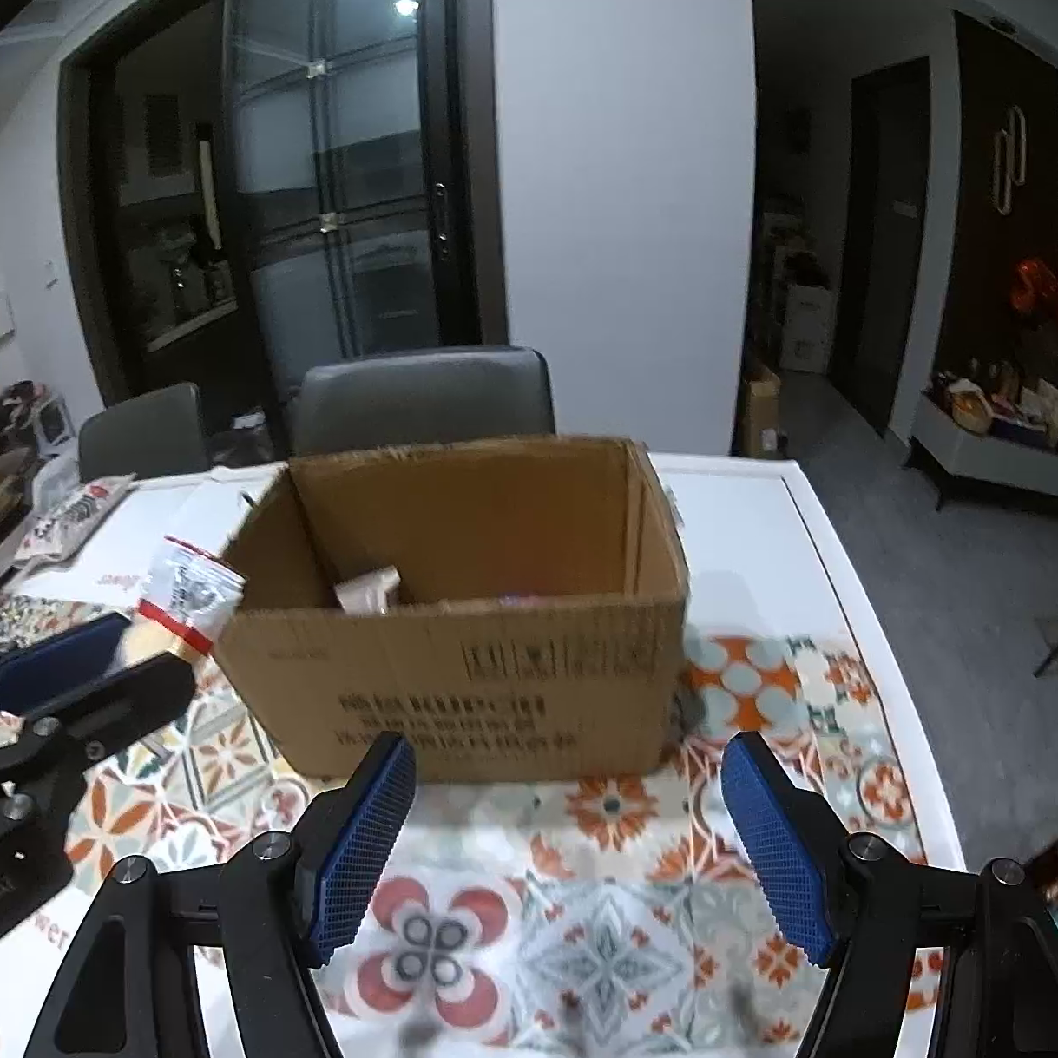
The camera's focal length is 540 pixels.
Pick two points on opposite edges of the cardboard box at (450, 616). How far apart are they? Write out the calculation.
Actual size ≈ 20.3 cm
Endpoints: (450, 446), (450, 780)
Size in pixels = 780 - 446 = 334 px
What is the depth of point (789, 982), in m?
0.21
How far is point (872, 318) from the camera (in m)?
2.35
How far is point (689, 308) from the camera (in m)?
1.17
